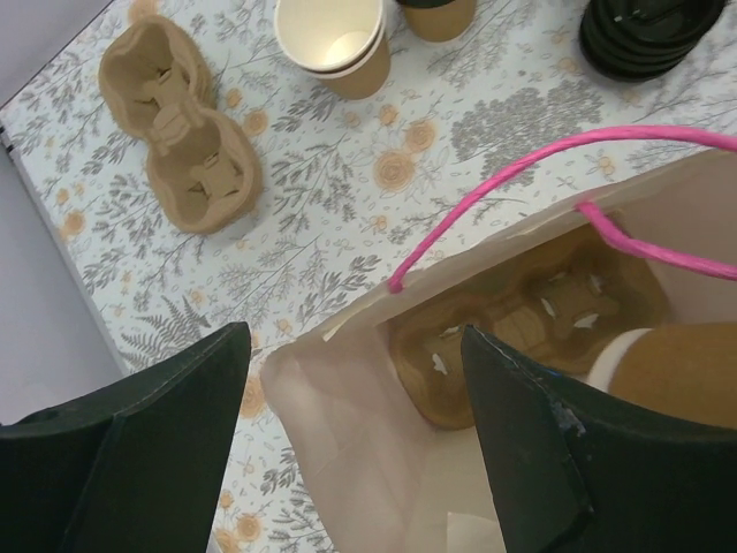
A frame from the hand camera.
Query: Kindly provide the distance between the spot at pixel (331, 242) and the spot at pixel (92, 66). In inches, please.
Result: About 14.6 inches.
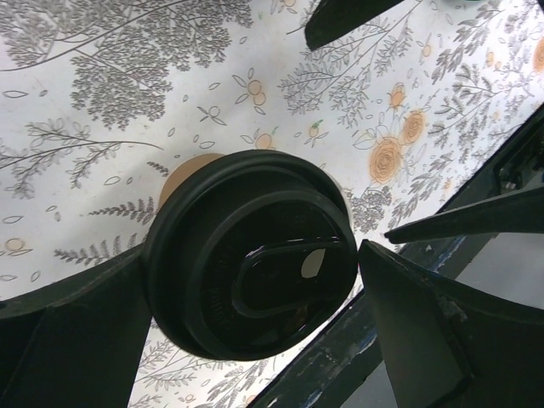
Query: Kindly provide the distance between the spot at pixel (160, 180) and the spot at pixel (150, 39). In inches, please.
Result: About 3.1 inches.
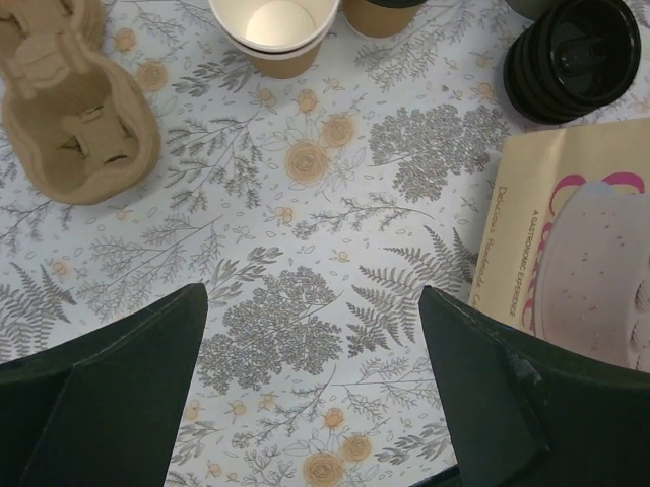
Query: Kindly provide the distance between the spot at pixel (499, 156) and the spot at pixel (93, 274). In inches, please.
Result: About 15.7 inches.
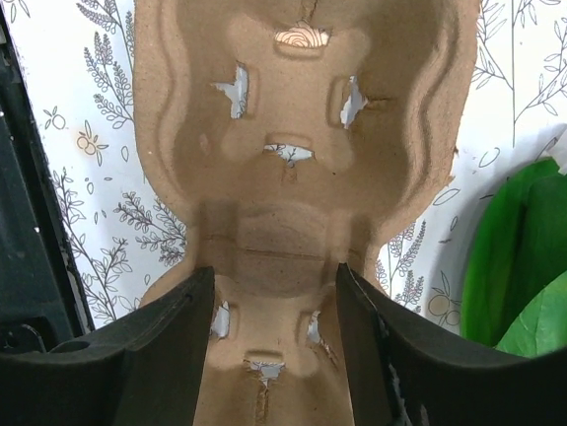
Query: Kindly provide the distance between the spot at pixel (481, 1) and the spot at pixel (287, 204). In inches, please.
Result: About 4.4 inches.
